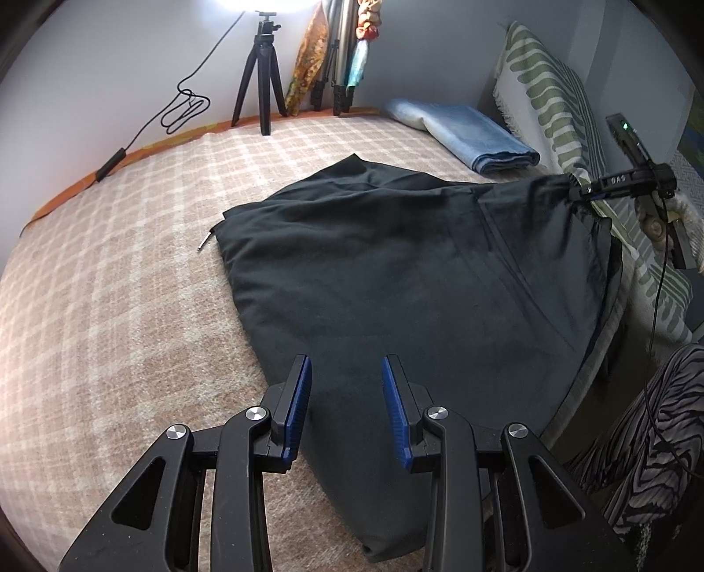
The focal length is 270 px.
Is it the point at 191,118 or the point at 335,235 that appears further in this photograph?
the point at 191,118

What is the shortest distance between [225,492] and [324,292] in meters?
0.138

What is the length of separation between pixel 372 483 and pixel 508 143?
566mm

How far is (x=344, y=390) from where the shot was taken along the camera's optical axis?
137 mm

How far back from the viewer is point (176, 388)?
13.3 centimetres

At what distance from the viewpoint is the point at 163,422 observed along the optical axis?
0.392ft

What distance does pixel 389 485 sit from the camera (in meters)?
0.108

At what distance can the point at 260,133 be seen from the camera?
13.65 inches

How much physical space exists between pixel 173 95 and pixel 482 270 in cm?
51.4

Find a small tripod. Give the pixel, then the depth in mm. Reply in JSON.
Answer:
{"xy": [262, 75], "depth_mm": 292}

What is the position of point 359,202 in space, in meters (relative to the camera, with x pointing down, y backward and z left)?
(-0.074, -0.210, -0.009)

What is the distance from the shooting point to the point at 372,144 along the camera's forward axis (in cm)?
34.6

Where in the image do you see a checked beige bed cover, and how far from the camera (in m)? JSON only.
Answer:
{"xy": [132, 264], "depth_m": 0.181}

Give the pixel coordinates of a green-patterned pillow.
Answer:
[555, 101]

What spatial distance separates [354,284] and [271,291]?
0.055 metres

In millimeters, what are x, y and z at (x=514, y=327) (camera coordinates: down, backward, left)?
(25, -173, -124)

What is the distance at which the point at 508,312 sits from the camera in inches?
7.09

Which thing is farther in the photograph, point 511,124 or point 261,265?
point 511,124

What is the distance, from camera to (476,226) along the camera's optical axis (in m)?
0.226
